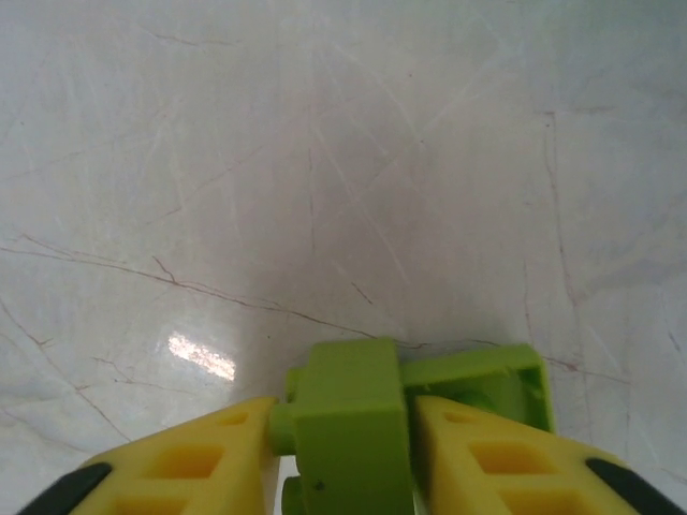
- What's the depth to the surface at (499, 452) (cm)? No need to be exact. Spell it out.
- seven centimetres
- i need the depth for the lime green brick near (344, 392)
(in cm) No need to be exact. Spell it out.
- seven centimetres
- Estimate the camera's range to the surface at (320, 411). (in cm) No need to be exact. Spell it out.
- seven centimetres
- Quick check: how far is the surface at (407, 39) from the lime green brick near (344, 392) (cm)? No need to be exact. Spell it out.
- seven centimetres
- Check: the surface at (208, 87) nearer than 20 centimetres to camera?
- yes
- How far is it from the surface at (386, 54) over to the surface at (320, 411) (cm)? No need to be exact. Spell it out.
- seven centimetres
